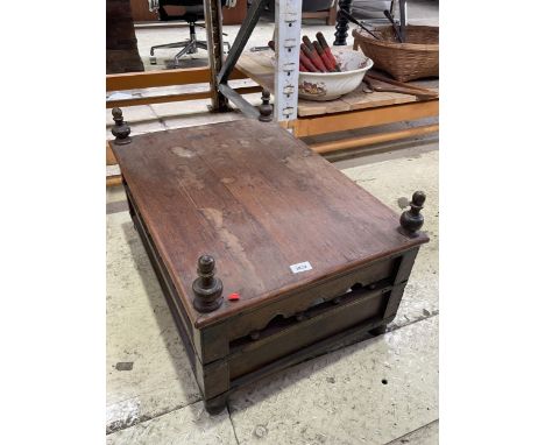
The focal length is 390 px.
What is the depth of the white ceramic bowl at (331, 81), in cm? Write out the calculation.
Edge pixels: (300, 98), (362, 52)
Physical size ≈ 36.1 cm
Size in pixels = √((362 - 300)² + (98 - 52)²) = 77 px
Depth = focal length · physical size / size in pixels = 390 · 36.1 / 77 = 182.8 cm
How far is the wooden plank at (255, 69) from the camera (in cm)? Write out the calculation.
Edge pixels: (268, 50), (268, 91)
Physical size ≈ 23.8 cm
Size in pixels = 91 - 50 = 41 px
Depth = focal length · physical size / size in pixels = 390 · 23.8 / 41 = 226.4 cm
